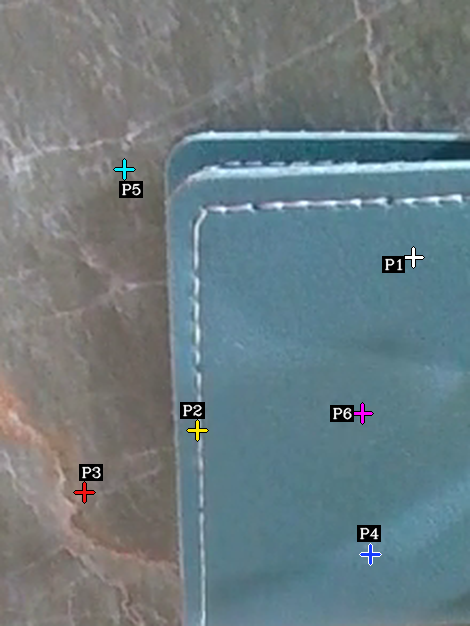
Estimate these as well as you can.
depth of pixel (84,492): 132 millimetres
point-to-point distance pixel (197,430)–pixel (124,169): 35 millimetres
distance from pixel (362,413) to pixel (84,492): 51 millimetres
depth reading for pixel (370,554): 117 millimetres
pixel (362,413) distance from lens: 105 millimetres
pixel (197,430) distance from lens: 105 millimetres
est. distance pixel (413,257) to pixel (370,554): 46 millimetres
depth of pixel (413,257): 96 millimetres
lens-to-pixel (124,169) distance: 110 millimetres
